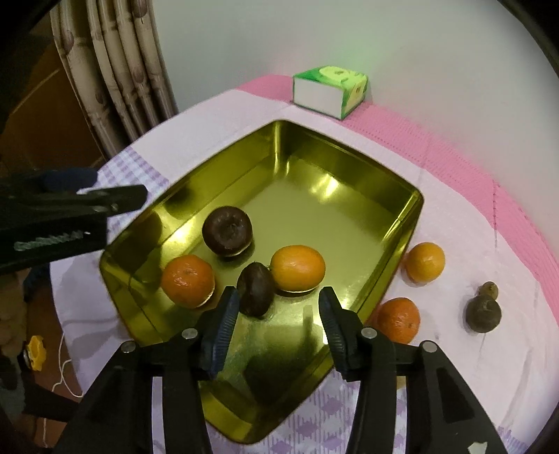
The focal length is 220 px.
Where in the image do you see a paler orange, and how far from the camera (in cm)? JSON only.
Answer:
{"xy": [298, 268], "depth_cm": 16.2}

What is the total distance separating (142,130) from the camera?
0.838 meters

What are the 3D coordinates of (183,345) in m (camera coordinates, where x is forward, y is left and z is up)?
(0.067, 0.035, -0.040)

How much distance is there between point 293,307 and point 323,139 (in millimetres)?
179

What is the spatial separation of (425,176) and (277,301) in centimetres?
28.4

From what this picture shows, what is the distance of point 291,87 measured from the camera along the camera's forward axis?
1.342 feet

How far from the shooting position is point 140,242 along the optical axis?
0.629ft

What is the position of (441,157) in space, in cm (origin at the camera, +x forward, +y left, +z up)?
(29.3, -30.6, 14.7)

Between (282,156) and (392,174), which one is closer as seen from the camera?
(392,174)

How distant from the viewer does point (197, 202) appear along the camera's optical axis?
9.09 inches

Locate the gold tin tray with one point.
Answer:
(402,224)

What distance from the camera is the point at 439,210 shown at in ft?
0.758

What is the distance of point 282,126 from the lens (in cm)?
24.1

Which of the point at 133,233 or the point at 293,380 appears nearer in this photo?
the point at 293,380

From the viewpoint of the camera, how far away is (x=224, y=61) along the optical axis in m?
0.495

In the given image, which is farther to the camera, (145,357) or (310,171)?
(310,171)

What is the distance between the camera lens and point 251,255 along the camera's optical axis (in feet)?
0.662

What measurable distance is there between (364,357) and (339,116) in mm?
372

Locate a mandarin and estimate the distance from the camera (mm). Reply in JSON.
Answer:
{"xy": [188, 280], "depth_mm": 156}

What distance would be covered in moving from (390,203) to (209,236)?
0.195 meters
